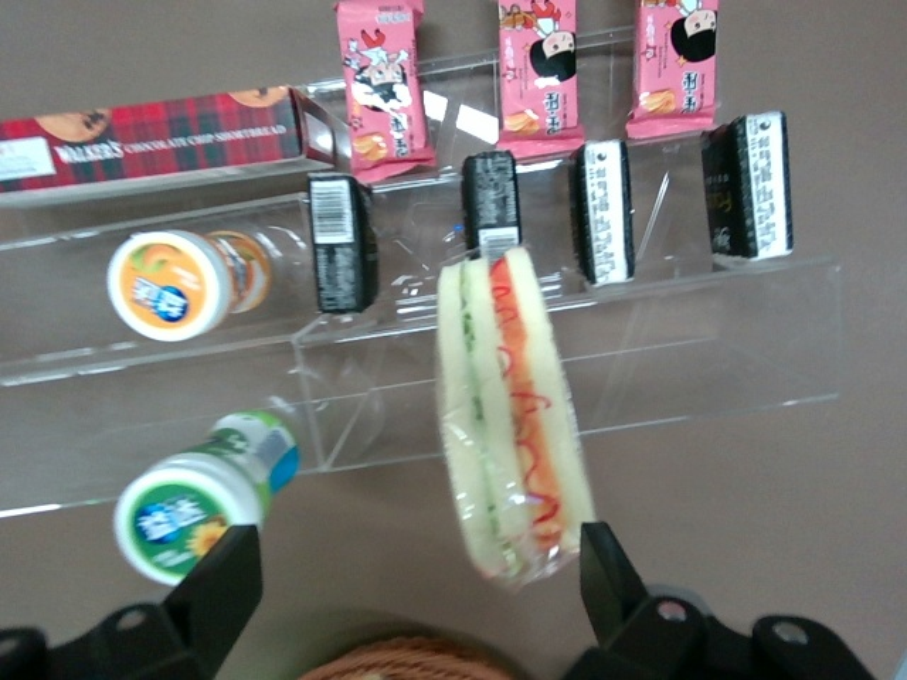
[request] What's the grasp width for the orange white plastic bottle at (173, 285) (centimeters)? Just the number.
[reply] 5.2
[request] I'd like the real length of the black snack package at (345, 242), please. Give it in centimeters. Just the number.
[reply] 7.2
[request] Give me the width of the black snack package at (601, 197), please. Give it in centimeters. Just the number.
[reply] 3.1
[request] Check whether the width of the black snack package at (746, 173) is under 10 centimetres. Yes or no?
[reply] yes
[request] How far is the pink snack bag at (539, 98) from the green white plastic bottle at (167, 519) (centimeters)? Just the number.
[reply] 31.2
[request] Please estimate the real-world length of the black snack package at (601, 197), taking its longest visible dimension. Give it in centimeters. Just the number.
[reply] 7.3
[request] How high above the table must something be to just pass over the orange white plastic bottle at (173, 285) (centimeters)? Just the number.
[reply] 17.1
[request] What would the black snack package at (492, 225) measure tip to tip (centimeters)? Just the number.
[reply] 5.6
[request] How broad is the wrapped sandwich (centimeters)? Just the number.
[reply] 5.5
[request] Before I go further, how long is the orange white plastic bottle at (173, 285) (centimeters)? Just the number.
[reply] 9.4
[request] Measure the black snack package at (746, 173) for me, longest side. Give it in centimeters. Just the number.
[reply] 7.3
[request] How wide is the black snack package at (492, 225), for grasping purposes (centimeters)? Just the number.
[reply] 2.8
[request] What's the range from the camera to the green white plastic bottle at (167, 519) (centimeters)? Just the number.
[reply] 22.5
